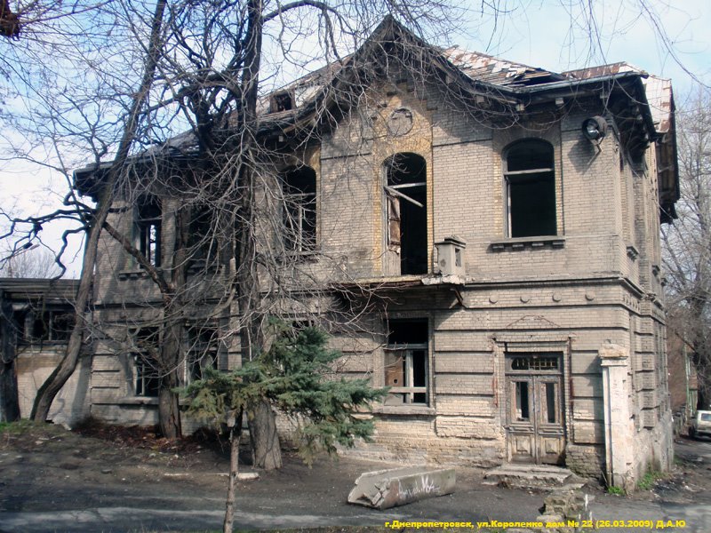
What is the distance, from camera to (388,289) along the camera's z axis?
15.5 meters

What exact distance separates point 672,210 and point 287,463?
1845 cm

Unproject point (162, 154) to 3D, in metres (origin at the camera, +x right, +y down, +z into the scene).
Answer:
(-3.93, -2.28, 14.30)

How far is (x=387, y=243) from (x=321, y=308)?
2.29m

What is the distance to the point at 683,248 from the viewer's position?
1442 inches

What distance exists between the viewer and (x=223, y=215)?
46.4 feet

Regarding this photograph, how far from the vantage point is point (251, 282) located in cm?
1377

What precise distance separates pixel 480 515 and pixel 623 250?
701cm

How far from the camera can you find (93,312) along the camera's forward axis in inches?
779

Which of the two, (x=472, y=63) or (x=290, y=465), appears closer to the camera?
(x=290, y=465)

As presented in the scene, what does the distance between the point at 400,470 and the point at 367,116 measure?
7282 mm

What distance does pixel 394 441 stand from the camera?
1588 cm

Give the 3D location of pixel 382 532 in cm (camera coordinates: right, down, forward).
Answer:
(36, 357, 945)

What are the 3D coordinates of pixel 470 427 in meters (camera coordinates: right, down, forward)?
(2.50, 3.51, 15.30)

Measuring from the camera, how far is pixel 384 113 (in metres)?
16.9

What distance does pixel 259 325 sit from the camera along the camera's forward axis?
515 inches

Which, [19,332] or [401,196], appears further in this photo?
[19,332]

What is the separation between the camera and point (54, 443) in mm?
15508

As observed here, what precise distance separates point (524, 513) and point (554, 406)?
384 centimetres

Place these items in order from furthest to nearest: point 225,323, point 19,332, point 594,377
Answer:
point 19,332, point 225,323, point 594,377

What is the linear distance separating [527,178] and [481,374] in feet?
15.9

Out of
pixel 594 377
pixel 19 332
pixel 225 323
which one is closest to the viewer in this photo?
pixel 594 377

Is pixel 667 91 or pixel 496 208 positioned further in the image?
pixel 667 91
